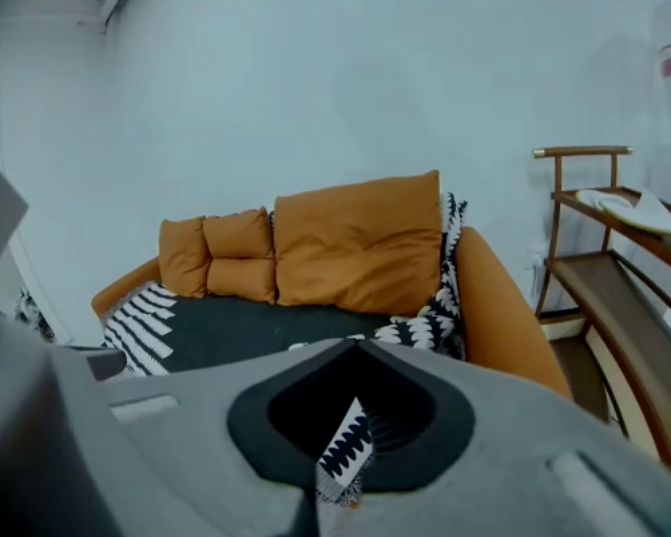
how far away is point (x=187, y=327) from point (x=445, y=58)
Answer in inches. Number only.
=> 46.3
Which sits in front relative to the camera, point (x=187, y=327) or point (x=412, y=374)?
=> point (x=412, y=374)
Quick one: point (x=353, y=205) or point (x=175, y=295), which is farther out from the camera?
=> point (x=175, y=295)
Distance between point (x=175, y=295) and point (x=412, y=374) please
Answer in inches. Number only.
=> 45.4
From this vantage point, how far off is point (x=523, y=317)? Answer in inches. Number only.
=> 9.1
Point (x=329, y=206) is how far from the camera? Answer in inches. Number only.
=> 20.7
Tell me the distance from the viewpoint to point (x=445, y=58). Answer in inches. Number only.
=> 12.6
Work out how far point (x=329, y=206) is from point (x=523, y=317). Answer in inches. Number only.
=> 19.2
